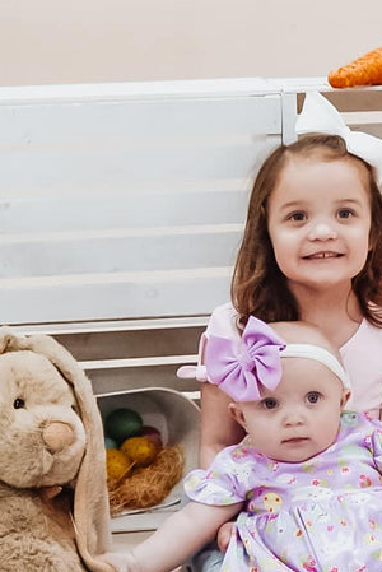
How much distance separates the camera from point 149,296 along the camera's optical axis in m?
2.37

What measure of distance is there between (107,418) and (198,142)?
2.25 feet

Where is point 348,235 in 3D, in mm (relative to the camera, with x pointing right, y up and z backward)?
(247, 80, -2015)

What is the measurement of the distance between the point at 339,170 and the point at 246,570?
640 millimetres

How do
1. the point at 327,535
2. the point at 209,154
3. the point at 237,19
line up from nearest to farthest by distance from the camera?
the point at 327,535, the point at 209,154, the point at 237,19

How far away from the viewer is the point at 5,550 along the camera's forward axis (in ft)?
6.18

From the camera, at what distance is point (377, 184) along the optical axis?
2132 mm

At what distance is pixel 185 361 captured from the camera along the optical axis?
259 centimetres

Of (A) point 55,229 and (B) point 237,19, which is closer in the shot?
(A) point 55,229

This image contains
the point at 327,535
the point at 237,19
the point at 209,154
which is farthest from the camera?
the point at 237,19

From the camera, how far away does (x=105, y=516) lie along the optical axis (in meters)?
2.03

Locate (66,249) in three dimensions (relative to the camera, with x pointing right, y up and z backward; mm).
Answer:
(-225, 67, -2362)

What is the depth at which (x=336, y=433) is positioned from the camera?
1.96m

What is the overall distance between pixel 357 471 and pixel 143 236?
0.66m

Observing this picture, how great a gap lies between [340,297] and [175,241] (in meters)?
0.39

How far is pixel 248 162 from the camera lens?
2.34 m

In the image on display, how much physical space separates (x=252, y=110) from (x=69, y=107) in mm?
324

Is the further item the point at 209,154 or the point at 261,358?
the point at 209,154

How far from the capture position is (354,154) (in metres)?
2.08

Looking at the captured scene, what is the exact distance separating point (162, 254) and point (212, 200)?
0.44ft

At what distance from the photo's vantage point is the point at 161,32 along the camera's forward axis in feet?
11.3

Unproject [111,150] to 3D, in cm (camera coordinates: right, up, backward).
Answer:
(-14, 24, -235)

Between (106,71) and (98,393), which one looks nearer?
(98,393)
